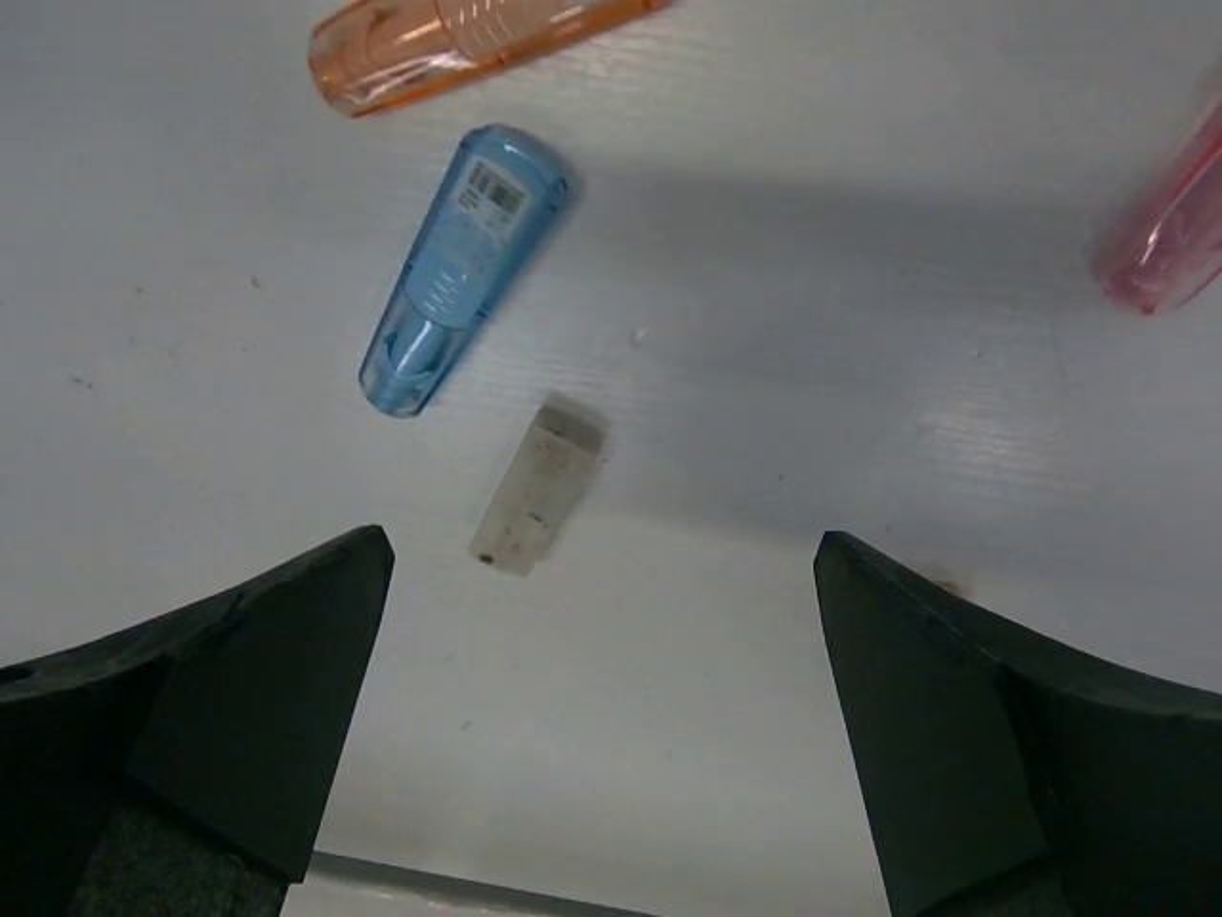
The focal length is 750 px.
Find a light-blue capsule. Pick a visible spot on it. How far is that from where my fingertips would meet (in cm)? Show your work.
Where the fingertips would meet: pixel (598, 549), depth: about 14.9 cm
Light-blue capsule: pixel (461, 268), depth: about 18.5 cm
Ahead = object depth - fingertip depth = 18.5 - 14.9 = 3.6 cm
Right of the fingertips: about -3.5 cm
Down from the fingertips: about -6.5 cm
Total distance = sqrt(ahead^2 + right^2 + down^2) = sqrt(3.6^2 + (-3.5)^2 + (-6.5)^2) = 8.2 cm
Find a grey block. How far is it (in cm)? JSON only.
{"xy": [537, 488], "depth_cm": 21.8}
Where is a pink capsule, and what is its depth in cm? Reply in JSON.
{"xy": [1165, 230], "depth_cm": 16.3}
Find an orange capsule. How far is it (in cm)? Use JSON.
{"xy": [461, 39], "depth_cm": 16.1}
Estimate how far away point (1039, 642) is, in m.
0.09
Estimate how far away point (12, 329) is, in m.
0.23
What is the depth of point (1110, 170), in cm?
16.6
